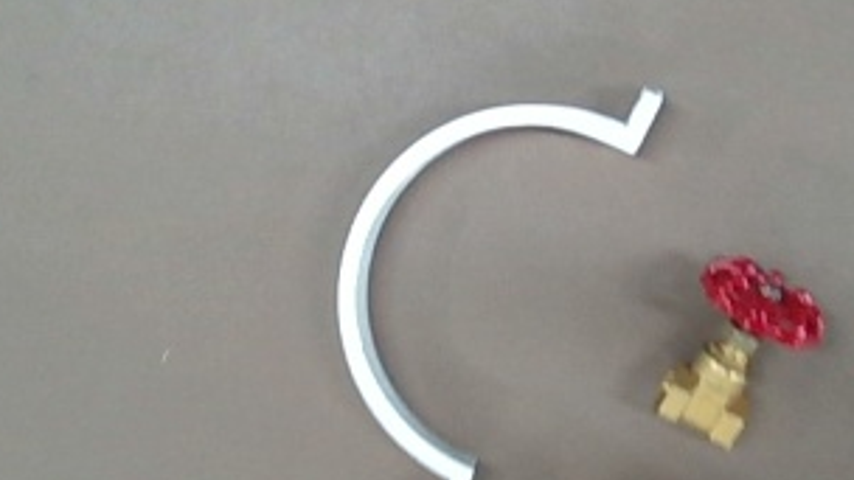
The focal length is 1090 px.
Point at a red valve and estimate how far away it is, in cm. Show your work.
Location: (773, 310)
Endpoints: (703, 273), (822, 332)
Size in pixels = √((822 − 703)² + (332 − 273)²) = 133 px
Physical size ≈ 5.2 cm
Depth = focal length × physical size / size in pixels = 1090 × 5.2 / 133 = 42.6 cm
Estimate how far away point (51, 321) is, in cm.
48.9
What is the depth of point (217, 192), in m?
0.476
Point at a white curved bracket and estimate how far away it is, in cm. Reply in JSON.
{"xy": [419, 442], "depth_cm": 46.3}
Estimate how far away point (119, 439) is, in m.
0.494
